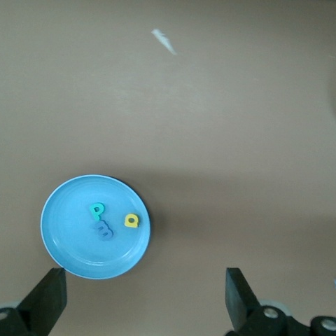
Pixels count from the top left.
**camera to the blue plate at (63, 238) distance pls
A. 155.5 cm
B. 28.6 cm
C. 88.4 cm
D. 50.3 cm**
D

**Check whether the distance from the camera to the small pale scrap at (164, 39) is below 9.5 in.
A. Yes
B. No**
B

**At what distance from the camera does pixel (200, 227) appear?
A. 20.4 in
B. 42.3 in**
A

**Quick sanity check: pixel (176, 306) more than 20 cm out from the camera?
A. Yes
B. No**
A

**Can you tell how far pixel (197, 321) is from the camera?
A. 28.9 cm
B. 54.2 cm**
B

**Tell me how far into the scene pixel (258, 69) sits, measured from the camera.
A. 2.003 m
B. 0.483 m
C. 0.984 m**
B

